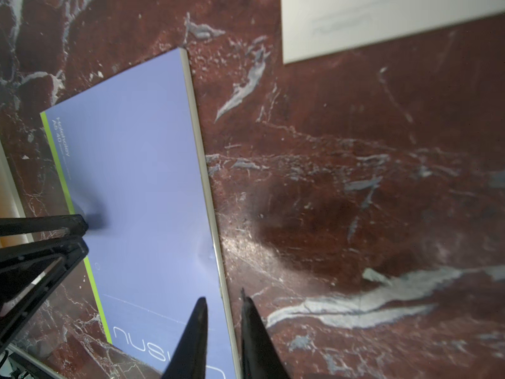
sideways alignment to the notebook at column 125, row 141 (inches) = 2.6 to the left
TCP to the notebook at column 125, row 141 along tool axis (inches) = 3.1
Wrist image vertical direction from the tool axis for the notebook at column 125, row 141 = up
